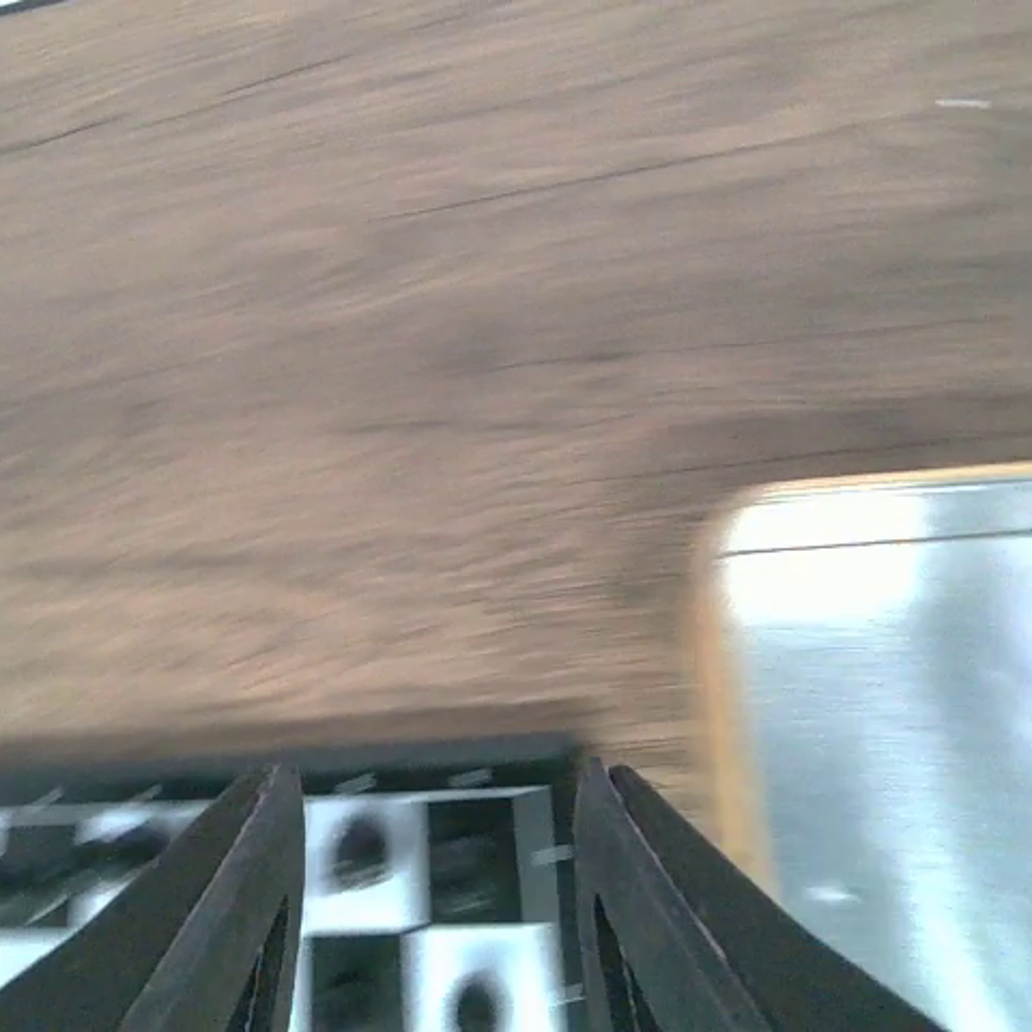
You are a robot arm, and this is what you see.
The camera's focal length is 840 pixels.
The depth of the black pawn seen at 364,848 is 22 centimeters.
